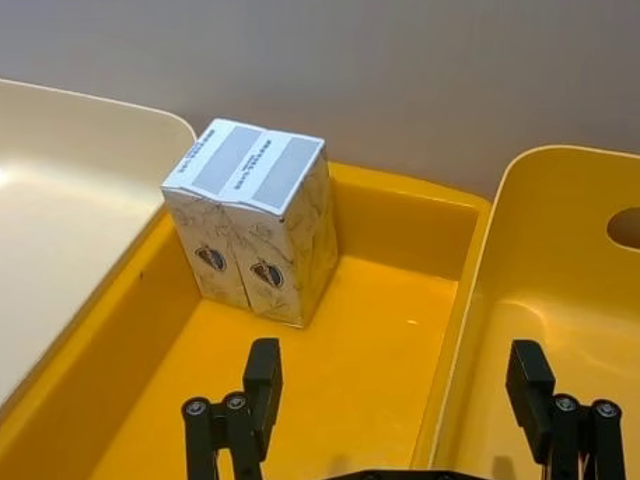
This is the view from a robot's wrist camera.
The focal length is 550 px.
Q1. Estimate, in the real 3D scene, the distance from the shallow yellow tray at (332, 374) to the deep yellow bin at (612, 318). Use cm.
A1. Straight line: 17.1 cm.

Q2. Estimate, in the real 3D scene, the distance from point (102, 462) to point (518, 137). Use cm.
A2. Straight line: 27.8 cm.

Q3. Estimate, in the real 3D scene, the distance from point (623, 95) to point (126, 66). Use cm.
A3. Straight line: 29.1 cm.

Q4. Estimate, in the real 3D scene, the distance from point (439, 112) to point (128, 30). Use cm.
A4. Straight line: 19.3 cm.

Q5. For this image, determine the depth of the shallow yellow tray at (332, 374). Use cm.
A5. Roughly 32.0 cm.

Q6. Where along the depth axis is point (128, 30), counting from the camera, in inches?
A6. It's 13.3 in away.

